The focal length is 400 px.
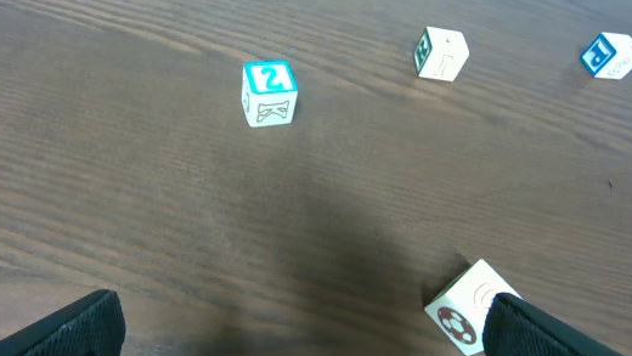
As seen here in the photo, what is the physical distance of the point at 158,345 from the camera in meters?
0.178

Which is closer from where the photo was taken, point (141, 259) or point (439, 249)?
point (141, 259)

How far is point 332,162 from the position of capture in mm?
257

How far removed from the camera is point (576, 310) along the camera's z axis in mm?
231

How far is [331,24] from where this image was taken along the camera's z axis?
344 mm

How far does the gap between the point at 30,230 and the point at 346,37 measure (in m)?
0.268

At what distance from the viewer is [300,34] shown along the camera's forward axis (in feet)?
1.074

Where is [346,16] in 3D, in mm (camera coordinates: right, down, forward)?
(28, -146, 355)

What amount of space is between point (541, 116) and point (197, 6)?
0.977 ft

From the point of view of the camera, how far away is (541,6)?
0.437m

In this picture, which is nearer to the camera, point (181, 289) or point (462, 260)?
point (181, 289)

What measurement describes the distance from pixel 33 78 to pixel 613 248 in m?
0.395

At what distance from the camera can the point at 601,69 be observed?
1.204 feet

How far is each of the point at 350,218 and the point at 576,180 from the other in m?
0.178

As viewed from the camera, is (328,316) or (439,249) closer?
(328,316)

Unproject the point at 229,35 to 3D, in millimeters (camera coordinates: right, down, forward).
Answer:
(-69, -113, 309)

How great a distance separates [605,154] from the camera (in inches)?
12.37

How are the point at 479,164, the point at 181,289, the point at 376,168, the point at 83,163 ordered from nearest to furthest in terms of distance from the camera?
the point at 181,289 < the point at 83,163 < the point at 376,168 < the point at 479,164

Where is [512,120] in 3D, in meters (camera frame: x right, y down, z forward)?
(0.155, -0.045, 0.316)

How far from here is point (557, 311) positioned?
228mm

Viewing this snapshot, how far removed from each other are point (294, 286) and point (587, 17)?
1.494 feet

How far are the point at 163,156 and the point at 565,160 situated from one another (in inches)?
11.30

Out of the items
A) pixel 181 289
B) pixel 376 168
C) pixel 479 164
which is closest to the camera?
pixel 181 289
